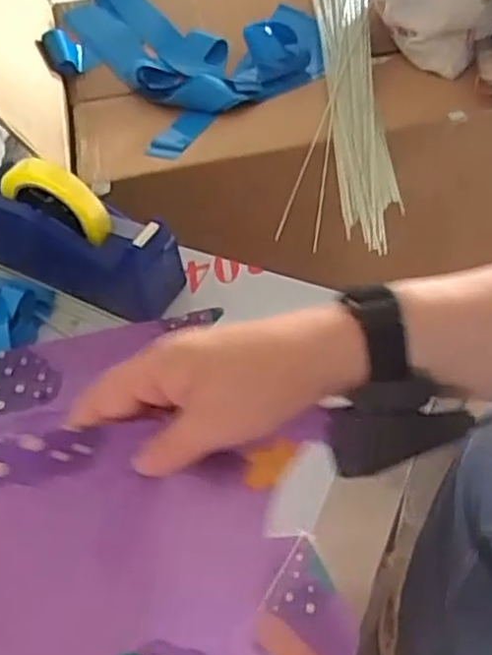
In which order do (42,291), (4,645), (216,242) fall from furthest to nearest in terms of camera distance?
1. (216,242)
2. (42,291)
3. (4,645)

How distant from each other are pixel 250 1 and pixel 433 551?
2.609 ft

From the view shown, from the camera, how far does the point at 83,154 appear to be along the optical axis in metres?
0.829

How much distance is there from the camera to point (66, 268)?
2.406 feet

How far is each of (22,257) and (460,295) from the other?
1.638ft

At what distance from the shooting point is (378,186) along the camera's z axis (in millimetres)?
743

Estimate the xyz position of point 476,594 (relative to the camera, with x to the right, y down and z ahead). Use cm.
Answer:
(20.1, 23.1, 64.5)

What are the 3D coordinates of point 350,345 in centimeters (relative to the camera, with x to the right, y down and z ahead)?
(5.3, 0.9, 36.9)

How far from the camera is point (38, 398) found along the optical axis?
2.229ft

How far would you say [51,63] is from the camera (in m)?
0.902

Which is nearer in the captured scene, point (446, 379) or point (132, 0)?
point (446, 379)

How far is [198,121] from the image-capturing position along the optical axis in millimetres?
882

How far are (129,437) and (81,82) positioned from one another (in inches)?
26.50

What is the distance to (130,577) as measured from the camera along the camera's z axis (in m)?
0.392

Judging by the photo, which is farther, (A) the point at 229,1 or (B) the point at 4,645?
(A) the point at 229,1

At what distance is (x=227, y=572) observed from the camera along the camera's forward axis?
39.4 cm

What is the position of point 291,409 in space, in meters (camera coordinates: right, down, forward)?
(0.023, 0.040, 0.371)

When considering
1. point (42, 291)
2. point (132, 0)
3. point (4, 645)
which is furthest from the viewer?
point (132, 0)

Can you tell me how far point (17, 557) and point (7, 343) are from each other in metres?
0.340

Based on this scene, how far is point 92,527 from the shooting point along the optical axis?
392 mm

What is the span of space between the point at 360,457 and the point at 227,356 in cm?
8.2

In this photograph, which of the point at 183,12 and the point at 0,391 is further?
the point at 183,12

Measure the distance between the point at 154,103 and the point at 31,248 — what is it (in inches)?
10.78
